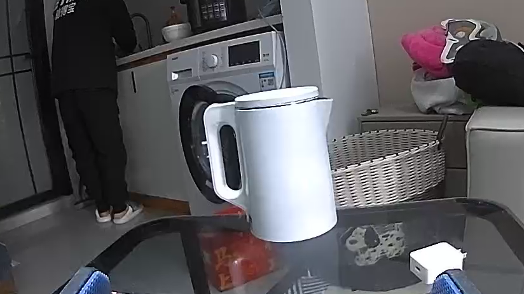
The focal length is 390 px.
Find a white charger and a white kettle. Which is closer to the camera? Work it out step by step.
White charger: pixel (431, 261), depth ≈ 42.3 cm
White kettle: pixel (286, 195), depth ≈ 58.0 cm
Compare the depths: 42.3 < 58.0
Closer to the camera: white charger
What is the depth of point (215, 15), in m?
1.611
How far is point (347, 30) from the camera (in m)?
1.488
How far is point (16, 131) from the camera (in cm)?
219.0
